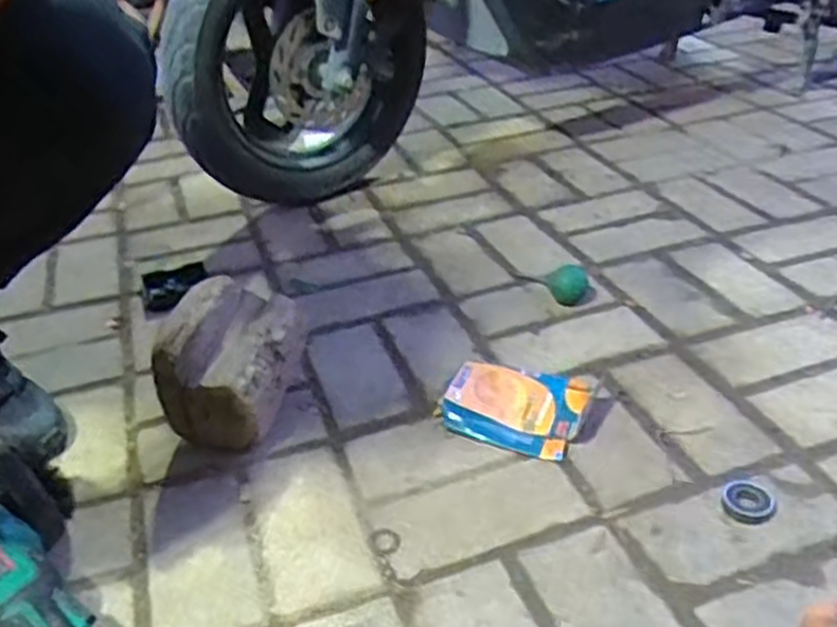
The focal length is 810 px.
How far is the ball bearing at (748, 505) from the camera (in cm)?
71.7
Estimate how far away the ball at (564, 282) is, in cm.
101.8
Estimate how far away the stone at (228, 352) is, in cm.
83.8
